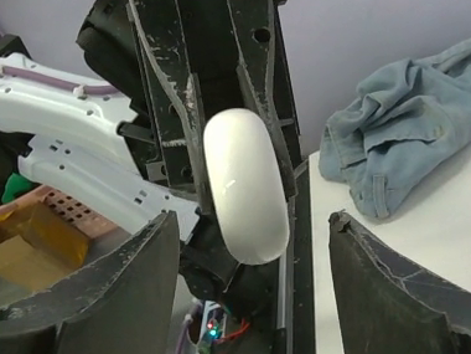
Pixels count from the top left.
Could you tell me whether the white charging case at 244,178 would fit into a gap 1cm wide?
no
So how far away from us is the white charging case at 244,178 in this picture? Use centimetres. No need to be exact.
14cm
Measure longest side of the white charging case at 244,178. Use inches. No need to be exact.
2in
